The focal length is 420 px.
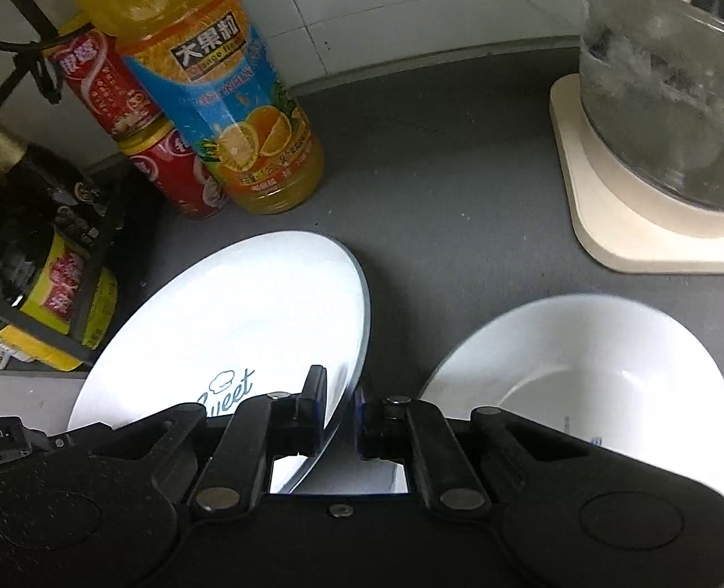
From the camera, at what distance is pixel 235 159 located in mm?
241

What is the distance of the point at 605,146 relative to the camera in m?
0.188

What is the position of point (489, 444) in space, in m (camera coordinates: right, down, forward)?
(0.026, 0.030, 0.077)

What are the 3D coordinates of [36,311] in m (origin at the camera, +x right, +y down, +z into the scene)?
(-0.212, 0.014, 0.209)

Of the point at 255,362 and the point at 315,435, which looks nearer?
the point at 315,435

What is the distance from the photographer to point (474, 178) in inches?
10.53

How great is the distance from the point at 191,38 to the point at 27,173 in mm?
176

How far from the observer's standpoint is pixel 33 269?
0.206 m

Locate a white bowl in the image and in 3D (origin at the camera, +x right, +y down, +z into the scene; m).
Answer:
(603, 385), at (0.122, 0.047, 0.180)

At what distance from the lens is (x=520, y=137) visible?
27.1 cm

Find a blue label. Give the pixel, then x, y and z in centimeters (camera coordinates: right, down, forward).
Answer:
(217,95), at (-7.9, -10.9, 19.9)

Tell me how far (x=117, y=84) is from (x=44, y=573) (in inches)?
10.90

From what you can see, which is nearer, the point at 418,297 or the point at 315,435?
the point at 315,435

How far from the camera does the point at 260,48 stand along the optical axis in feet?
0.667

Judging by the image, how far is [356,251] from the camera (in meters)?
0.269

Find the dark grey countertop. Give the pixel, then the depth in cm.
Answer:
(470, 178), 26.8 cm

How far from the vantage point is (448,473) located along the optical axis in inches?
2.56

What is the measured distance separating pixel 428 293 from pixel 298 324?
0.087 m

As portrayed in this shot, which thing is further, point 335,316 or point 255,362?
point 255,362

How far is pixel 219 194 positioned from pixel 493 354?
241 millimetres
